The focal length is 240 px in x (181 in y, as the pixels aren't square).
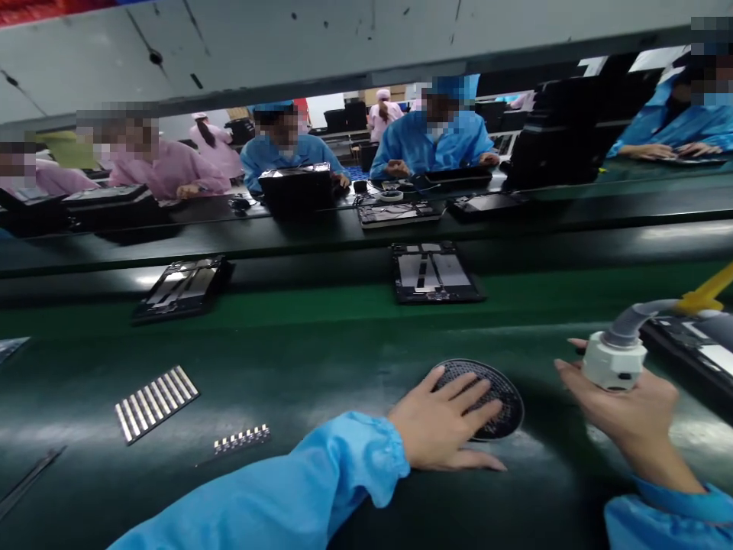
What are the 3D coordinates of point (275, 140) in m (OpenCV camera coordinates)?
(-0.372, -0.727, 0.938)

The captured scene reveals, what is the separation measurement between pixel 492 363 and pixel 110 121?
5.595ft

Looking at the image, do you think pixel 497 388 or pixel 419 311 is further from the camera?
pixel 419 311

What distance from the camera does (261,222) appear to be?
1.020 meters

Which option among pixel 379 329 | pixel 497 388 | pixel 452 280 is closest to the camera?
pixel 497 388

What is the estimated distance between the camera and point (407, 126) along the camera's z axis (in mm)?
1035

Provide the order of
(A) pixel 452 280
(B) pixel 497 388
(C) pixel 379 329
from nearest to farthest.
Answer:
(B) pixel 497 388
(C) pixel 379 329
(A) pixel 452 280

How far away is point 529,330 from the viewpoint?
0.406 meters

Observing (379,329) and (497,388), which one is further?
(379,329)

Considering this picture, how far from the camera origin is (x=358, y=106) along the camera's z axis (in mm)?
3131

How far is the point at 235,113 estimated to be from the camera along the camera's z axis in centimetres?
413.9

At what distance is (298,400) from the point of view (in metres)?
0.341

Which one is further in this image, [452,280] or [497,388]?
[452,280]

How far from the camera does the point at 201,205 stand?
1.260 m

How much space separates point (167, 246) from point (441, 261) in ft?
3.095

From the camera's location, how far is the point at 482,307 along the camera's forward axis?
17.99 inches

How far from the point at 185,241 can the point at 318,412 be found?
949 millimetres

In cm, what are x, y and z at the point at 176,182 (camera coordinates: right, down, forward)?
(-95.9, -62.2, 113.7)

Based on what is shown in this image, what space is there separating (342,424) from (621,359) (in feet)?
0.826

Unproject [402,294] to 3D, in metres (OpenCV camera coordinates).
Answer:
(0.068, 0.049, 0.470)

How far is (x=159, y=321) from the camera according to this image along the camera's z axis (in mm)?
472

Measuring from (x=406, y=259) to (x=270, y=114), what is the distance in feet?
2.804

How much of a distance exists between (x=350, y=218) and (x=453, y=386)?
793mm
